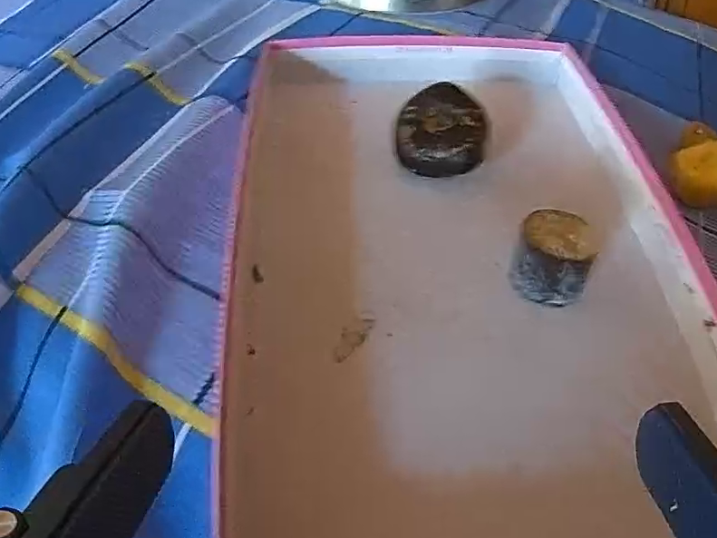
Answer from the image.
Mirror the photo across its vertical centre line. From the yellow fruit at [707, 175], which way is the rough dark brown fruit at [440, 134] now, right or left?
A. right
B. left
A. right
A person faces the camera. To push the yellow fruit at [707, 175] toward the rough dark brown fruit at [440, 134], which way should they slide it, their right or left?
A. right
B. left
A. right
